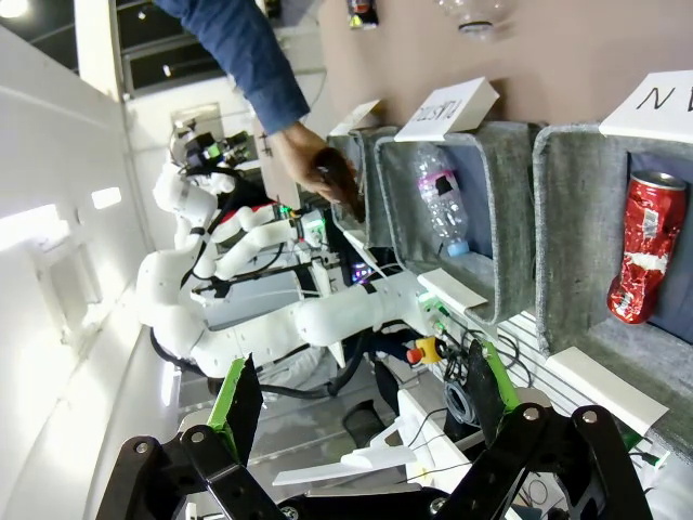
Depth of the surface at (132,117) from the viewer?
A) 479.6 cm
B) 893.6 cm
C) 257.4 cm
A) 479.6 cm
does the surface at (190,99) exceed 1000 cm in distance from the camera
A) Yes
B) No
B) No
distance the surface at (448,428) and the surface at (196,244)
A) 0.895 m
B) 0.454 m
A) 0.895 m
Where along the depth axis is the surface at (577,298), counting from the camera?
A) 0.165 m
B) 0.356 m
B) 0.356 m
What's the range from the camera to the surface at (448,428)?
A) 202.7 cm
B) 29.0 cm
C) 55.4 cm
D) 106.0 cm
D) 106.0 cm
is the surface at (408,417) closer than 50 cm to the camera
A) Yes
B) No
B) No
